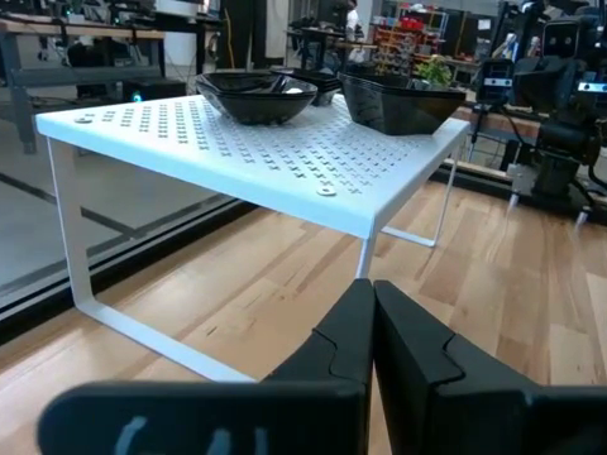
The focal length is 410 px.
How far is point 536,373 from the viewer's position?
1.025ft

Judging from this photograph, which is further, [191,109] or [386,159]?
[191,109]

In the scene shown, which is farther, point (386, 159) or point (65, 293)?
point (65, 293)

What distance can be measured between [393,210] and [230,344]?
181 mm

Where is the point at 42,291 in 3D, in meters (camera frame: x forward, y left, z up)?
(0.333, 0.201, -0.049)

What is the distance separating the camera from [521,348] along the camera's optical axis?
1.108 feet

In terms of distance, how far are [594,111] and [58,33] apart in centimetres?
371.9

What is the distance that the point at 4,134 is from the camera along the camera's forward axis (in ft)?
11.218

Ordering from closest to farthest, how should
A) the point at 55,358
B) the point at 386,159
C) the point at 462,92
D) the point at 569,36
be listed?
the point at 386,159 < the point at 55,358 < the point at 462,92 < the point at 569,36

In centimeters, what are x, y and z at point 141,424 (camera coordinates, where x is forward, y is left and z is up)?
(3.6, 1.4, -1.7)

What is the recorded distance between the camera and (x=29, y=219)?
2246mm

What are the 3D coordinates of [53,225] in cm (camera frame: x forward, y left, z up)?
(219.8, 126.7, 0.9)

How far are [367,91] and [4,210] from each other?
2.561 metres

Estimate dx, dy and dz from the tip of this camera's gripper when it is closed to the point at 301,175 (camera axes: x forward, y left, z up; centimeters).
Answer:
(11.2, 2.1, 4.8)

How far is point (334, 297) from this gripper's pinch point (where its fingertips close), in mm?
280

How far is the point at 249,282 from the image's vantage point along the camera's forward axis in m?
0.396

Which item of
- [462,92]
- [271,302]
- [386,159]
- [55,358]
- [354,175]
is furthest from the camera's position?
[271,302]

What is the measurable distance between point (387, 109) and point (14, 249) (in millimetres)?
2157

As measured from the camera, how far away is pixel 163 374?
0.288 metres

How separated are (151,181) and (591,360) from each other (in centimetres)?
290.7

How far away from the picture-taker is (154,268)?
0.404m

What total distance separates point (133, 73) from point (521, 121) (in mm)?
3716

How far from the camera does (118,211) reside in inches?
96.03

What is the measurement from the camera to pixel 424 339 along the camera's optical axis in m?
0.070

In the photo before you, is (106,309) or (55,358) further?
(106,309)

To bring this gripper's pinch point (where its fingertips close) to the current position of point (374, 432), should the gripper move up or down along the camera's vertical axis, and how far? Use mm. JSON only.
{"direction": "down", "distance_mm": 111}

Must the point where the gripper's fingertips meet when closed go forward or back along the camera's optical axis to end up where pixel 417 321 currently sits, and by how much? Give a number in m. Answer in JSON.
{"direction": "back", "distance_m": 0.031}
